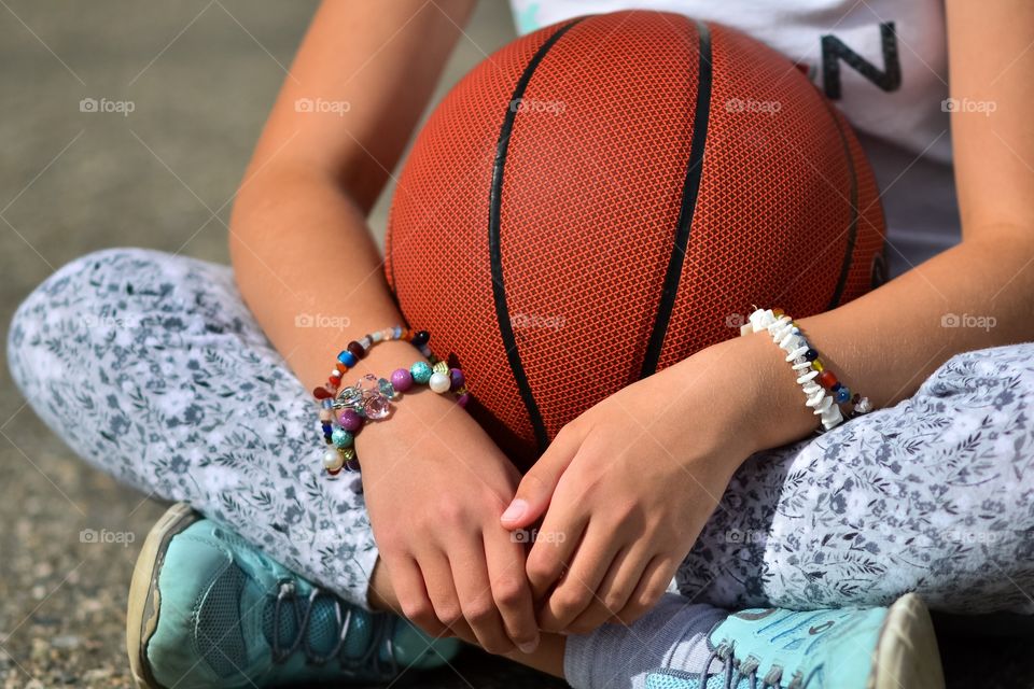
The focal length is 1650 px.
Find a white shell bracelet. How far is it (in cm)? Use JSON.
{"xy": [808, 368], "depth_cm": 73.4}
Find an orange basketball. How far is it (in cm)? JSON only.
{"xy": [623, 213], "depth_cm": 74.4}
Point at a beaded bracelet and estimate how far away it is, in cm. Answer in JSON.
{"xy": [376, 393], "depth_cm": 76.4}
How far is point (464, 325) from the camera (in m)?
0.772
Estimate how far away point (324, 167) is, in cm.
88.7
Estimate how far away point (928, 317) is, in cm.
76.0
